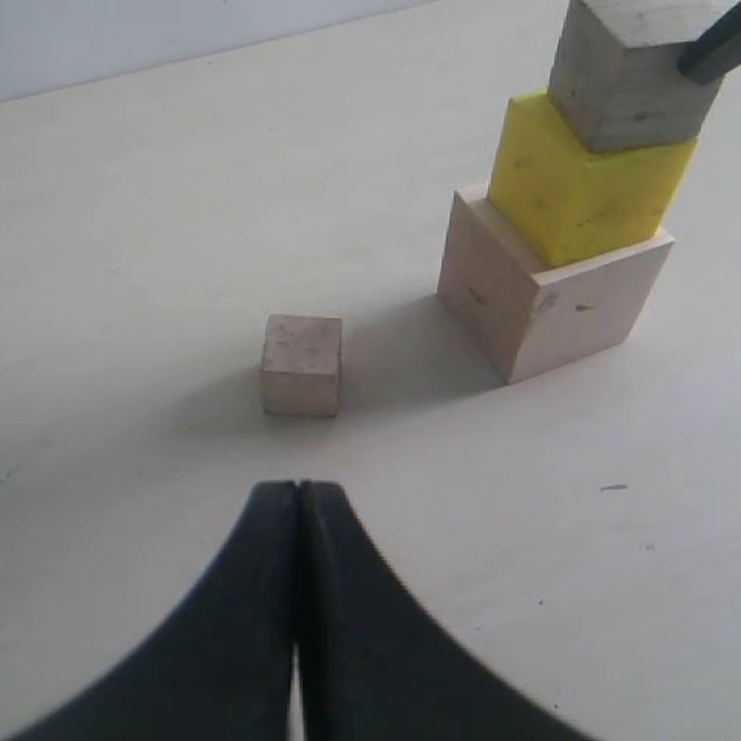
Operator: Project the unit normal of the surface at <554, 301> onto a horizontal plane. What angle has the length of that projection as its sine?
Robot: 90°
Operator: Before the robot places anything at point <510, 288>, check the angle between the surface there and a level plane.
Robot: 90°
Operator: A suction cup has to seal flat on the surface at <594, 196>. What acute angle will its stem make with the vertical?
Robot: 90°
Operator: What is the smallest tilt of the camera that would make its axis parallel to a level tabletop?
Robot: 52°
